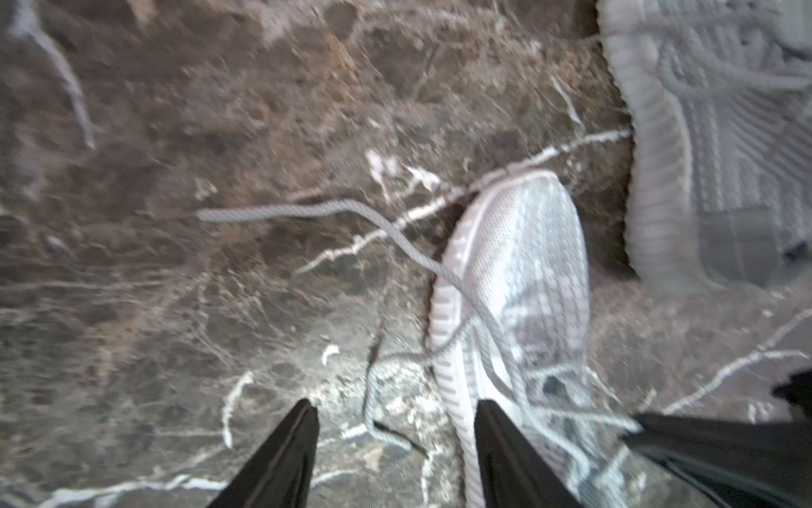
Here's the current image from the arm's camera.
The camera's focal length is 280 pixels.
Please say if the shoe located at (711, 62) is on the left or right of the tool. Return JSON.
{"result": "right"}
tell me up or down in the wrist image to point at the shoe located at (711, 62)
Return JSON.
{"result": "up"}
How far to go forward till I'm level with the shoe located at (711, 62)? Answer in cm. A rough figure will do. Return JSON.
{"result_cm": 11}
